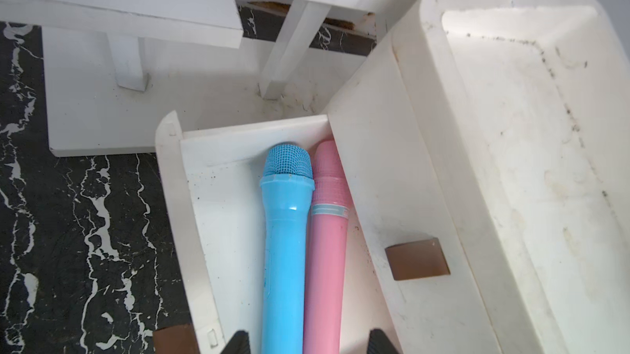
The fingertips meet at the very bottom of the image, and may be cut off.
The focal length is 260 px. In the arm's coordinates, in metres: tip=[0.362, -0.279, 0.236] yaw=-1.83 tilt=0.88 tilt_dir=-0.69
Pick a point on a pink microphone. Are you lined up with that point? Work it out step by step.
Pink microphone: pixel (325, 275)
Where the gripper would land if lowered vertically: (233, 311)
Offset right in the image ≈ 0.069 m
Offset up in the image ≈ 0.028 m
Image right, in the arm's axes = (cos(yaw), sin(yaw)) = (cos(-1.83), sin(-1.83)) = (-0.256, -0.967)
Image up, in the arm's axes = (-sin(yaw), cos(yaw)) = (0.967, -0.256)
Move = offset right · image right + offset up · image up = 0.069 · (-0.256, -0.967) + 0.028 · (0.967, -0.256) = (0.009, -0.074) m
Goal = tip + move = (0.362, -0.279) + (0.009, -0.074) = (0.371, -0.353) m
Length of the move = √(0.009² + (-0.074)²) = 0.075 m
Lined up (within 0.02 m)? 0.075 ≥ 0.02, so no
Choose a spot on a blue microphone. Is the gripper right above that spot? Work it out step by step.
Blue microphone: pixel (283, 270)
Where the gripper would land if lowered vertically: (233, 311)
Offset right in the image ≈ 0.030 m
Offset up in the image ≈ 0.030 m
Image right, in the arm's axes = (cos(yaw), sin(yaw)) = (cos(-1.83), sin(-1.83)) = (-0.256, -0.967)
Image up, in the arm's axes = (-sin(yaw), cos(yaw)) = (0.967, -0.256)
Move = offset right · image right + offset up · image up = 0.030 · (-0.256, -0.967) + 0.030 · (0.967, -0.256) = (0.021, -0.037) m
Goal = tip + move = (0.362, -0.279) + (0.021, -0.037) = (0.383, -0.316) m
Length of the move = √(0.021² + (-0.037)²) = 0.043 m
Lined up (within 0.02 m)? 0.043 ≥ 0.02, so no
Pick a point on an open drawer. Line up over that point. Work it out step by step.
Open drawer: pixel (224, 218)
Where the gripper would land if lowered vertically: (233, 311)
Offset right in the image ≈ -0.014 m
Offset up in the image ≈ 0.072 m
Image right, in the arm's axes = (cos(yaw), sin(yaw)) = (cos(-1.83), sin(-1.83)) = (-0.256, -0.967)
Image up, in the arm's axes = (-sin(yaw), cos(yaw)) = (0.967, -0.256)
Move = offset right · image right + offset up · image up = -0.014 · (-0.256, -0.967) + 0.072 · (0.967, -0.256) = (0.073, -0.005) m
Goal = tip + move = (0.362, -0.279) + (0.073, -0.005) = (0.435, -0.284) m
Length of the move = √(0.073² + (-0.005)²) = 0.073 m
Already lined up (within 0.02 m)? 0.073 ≥ 0.02, so no
